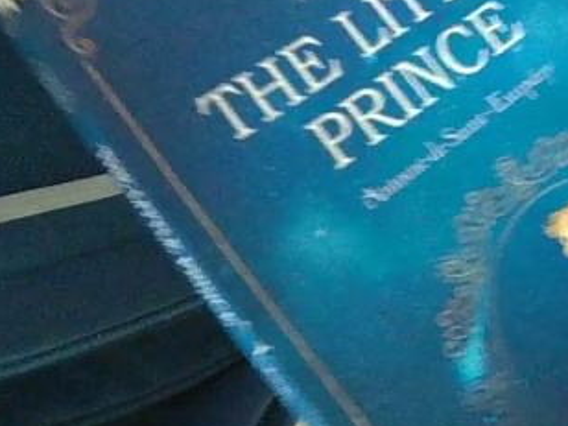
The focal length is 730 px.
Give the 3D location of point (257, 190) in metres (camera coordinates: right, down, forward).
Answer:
(-0.006, -0.005, 0.167)

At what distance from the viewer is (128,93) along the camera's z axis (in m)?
0.166

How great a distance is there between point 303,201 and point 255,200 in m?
0.011

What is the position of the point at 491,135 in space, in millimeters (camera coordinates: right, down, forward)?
(52, -20, 180)

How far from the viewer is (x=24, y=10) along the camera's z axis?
0.164 m

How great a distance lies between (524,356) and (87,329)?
0.176 meters

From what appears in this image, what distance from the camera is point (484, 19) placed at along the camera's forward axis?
18.8 centimetres

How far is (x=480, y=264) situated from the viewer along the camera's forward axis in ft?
0.560

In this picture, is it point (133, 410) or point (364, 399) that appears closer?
point (364, 399)

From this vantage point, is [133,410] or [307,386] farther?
[133,410]

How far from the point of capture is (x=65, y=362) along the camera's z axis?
0.279m

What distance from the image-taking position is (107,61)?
0.167 m

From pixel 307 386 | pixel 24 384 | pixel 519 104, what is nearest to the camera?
pixel 307 386

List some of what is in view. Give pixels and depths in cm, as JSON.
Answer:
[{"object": "cover", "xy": [497, 266], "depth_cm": 17.1}]

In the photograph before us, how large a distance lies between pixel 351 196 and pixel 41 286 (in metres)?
0.153

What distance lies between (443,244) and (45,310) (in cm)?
16.5

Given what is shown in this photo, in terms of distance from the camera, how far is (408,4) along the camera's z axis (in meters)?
0.186

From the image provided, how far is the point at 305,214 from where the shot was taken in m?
0.168
